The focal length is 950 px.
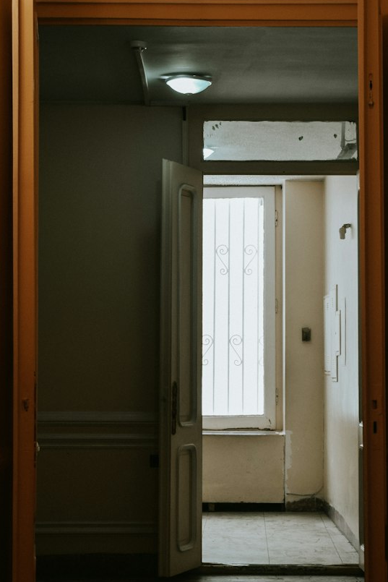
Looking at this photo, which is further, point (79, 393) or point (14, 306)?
point (79, 393)

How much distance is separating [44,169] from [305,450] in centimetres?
348

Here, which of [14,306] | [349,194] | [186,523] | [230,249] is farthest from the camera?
[230,249]

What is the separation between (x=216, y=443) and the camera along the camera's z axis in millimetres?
7988

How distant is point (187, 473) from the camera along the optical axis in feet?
19.2

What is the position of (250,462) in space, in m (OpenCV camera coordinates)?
(0.48, 1.45, 8.00)

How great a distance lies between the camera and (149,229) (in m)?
6.06

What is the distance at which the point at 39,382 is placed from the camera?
5.99m

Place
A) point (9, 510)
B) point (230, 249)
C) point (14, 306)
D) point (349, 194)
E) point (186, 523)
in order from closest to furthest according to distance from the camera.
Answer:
1. point (14, 306)
2. point (9, 510)
3. point (186, 523)
4. point (349, 194)
5. point (230, 249)

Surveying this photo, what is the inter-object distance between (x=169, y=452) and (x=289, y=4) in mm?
3009

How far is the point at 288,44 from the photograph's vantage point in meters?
4.93

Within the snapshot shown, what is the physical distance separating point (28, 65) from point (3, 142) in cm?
42

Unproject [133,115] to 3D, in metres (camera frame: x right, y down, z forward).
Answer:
(-0.39, -1.13, 6.11)

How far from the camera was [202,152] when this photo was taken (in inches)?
241

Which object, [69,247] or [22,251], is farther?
[69,247]

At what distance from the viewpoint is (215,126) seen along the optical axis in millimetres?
6348

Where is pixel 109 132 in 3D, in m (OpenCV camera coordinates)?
(-0.54, -1.02, 6.10)

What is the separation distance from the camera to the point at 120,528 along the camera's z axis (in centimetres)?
585

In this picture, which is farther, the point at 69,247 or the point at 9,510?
the point at 69,247

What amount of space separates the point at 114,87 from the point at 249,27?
2.26 m

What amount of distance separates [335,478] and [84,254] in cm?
289

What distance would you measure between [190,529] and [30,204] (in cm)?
336

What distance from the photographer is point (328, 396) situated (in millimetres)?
7859
